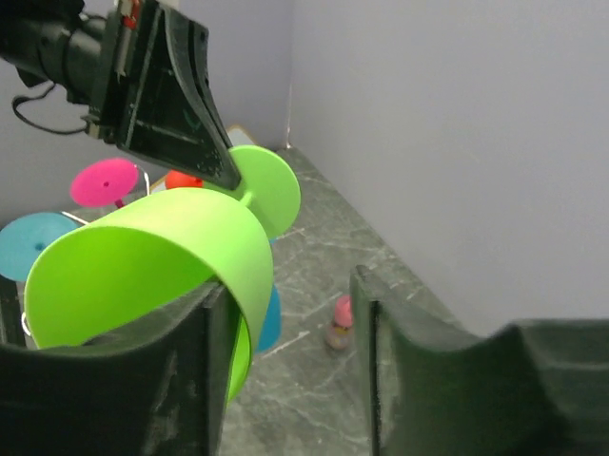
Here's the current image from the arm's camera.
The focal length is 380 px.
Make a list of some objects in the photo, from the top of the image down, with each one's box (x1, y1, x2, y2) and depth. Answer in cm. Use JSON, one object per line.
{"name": "pink disc", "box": [70, 158, 139, 207], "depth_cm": 43.2}
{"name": "blue disc", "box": [0, 213, 79, 281], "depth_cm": 36.3}
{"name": "blue plastic cup", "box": [255, 286, 282, 353], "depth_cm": 46.7}
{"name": "pink bottle", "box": [325, 294, 353, 350], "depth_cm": 63.5}
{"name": "pink disc", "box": [334, 294, 353, 328], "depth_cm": 59.1}

